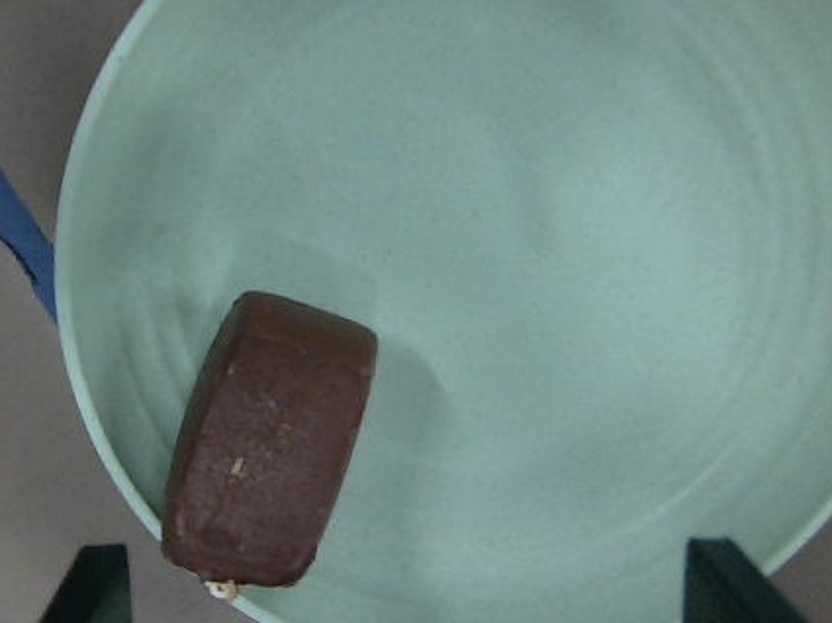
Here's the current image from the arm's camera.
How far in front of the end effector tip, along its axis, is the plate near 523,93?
6.2 centimetres
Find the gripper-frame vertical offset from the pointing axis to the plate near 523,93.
up: 8.6 centimetres
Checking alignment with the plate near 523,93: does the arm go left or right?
right
